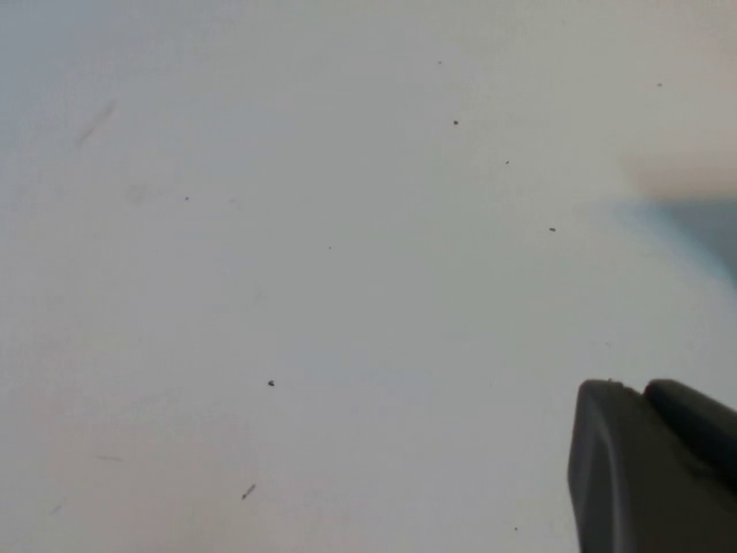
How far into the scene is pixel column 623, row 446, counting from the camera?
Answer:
8.5 centimetres
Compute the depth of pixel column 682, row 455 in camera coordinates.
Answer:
8.5 centimetres
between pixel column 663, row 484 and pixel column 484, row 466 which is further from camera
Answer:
pixel column 484, row 466
